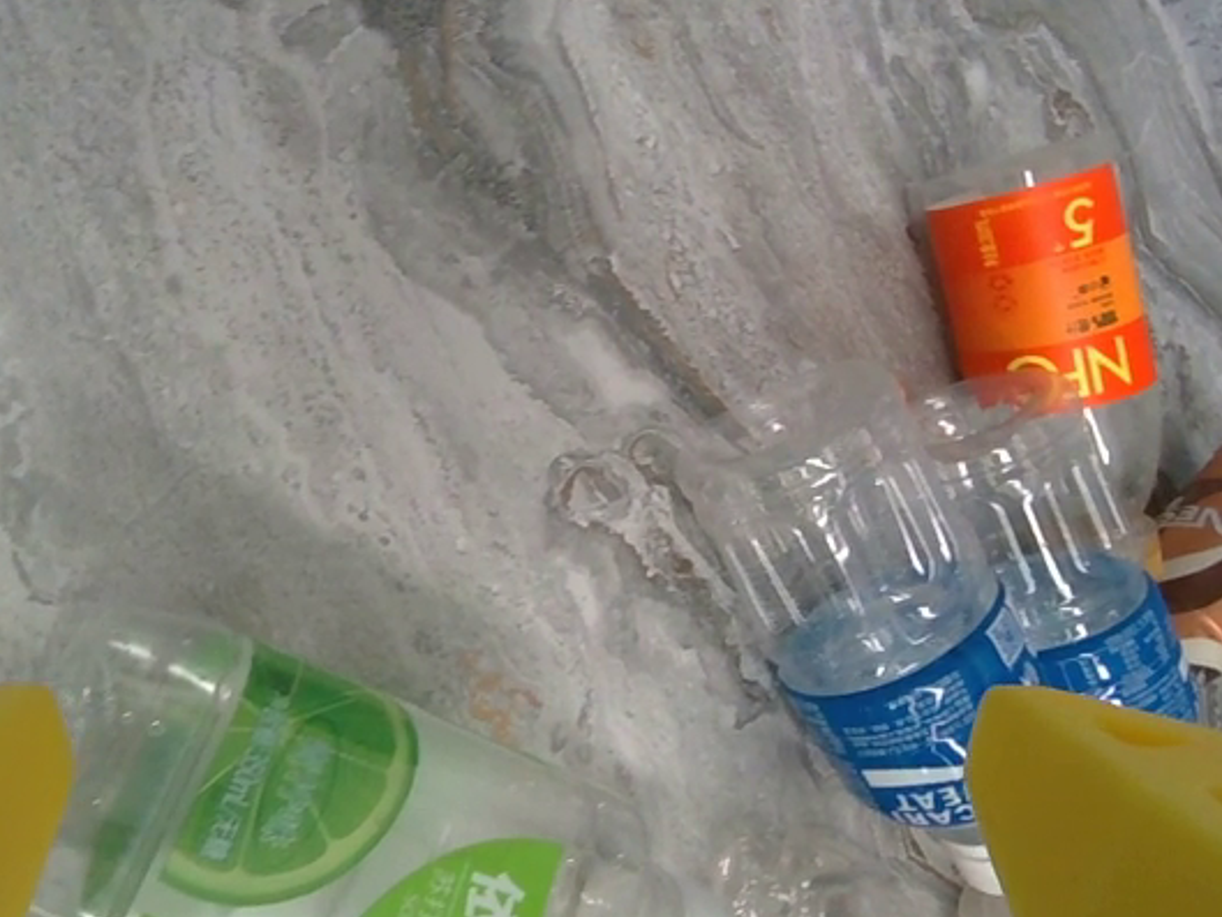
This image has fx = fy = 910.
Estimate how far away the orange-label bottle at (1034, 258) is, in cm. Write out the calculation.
Actual size ≈ 6.1 cm
Endpoints: (1020, 190), (1059, 373)
Size in pixels = sqrt((1059 - 1020)^2 + (373 - 190)^2) = 187 px
Depth = focal length * actual size / size in pixels = 910 * 6.1 / 187 = 29.7 cm
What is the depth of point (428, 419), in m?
0.236
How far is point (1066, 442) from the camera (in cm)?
27.1
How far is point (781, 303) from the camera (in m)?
0.303
